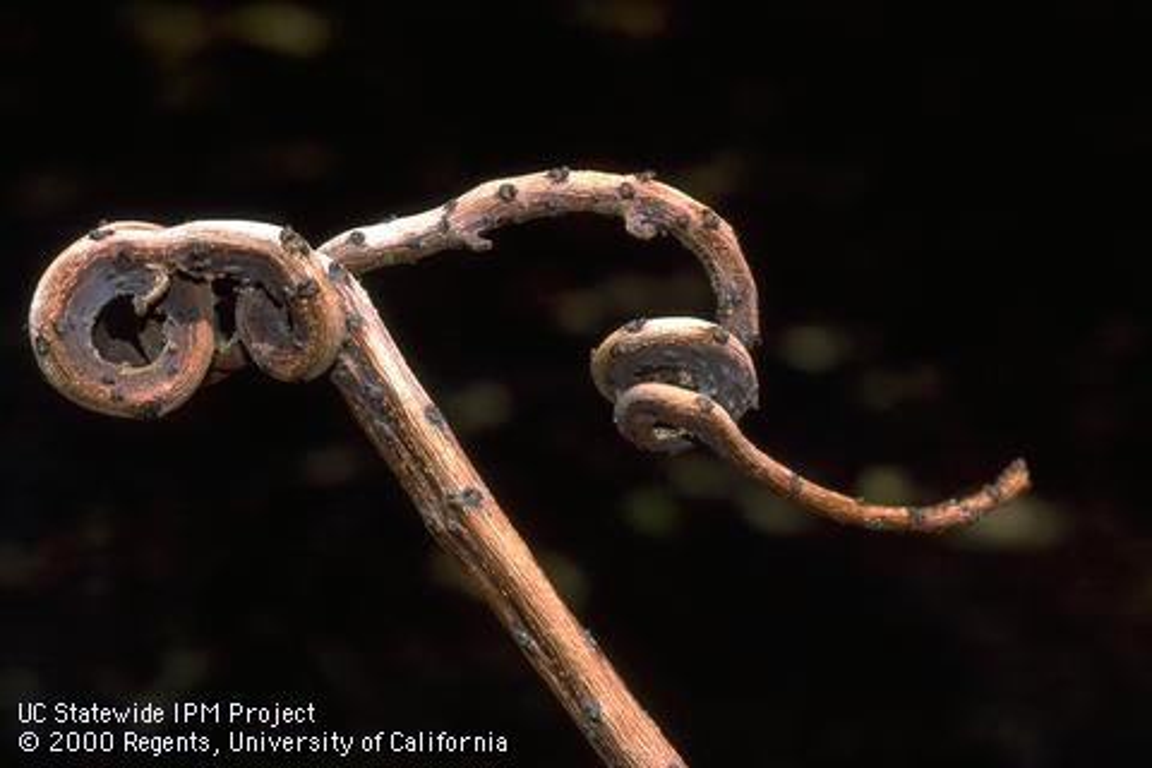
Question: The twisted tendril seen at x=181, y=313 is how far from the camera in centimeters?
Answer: Roughly 10.0 cm

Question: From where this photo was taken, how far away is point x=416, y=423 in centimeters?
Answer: Roughly 10.1 cm

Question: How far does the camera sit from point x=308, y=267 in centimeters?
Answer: Roughly 9.9 cm

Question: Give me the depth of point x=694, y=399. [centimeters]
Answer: Roughly 10.2 cm

